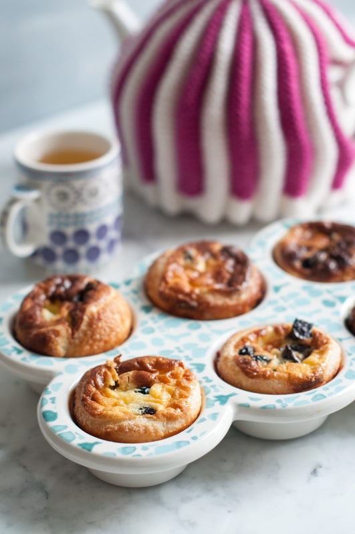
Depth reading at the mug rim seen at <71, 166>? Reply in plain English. The mug rim seen at <71, 166> is at a depth of 79 cm.
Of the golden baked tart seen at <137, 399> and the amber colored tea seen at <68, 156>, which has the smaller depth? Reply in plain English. Looking at the golden baked tart seen at <137, 399> and the amber colored tea seen at <68, 156>, the camera sits closer to the golden baked tart.
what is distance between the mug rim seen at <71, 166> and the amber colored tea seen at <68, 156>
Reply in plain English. Going straight from the mug rim seen at <71, 166> to the amber colored tea seen at <68, 156> covers 6 cm.
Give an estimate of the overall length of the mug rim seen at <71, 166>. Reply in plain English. Tip to tip, the mug rim seen at <71, 166> measures about 8 cm.
